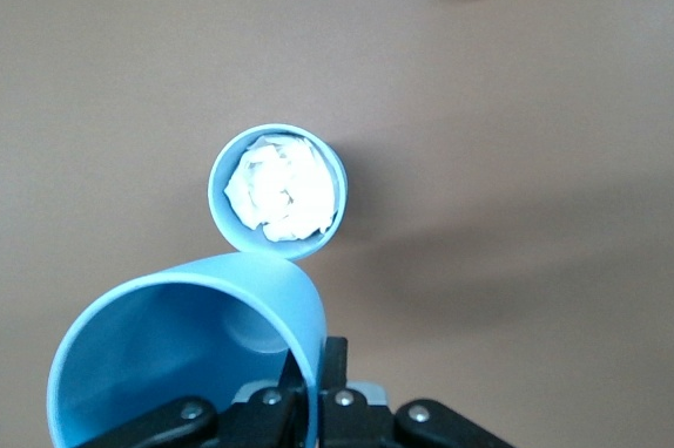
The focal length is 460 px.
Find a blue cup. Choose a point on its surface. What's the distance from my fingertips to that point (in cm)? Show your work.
Where the fingertips would meet: pixel (321, 365), depth ≈ 16.4 cm
Blue cup: pixel (184, 355), depth ≈ 18.3 cm
Forward = object depth - fingertip depth = 18.3 - 16.4 = 1.9 cm
Right of the fingertips ≈ -5.7 cm
Down from the fingertips ≈ 0.3 cm
Distance = √(forward² + right² + down²) = √(1.9² + (-5.7)² + 0.3²) = 6.0 cm
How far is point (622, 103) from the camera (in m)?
0.338
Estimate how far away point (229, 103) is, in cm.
35.9
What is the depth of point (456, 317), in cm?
36.6
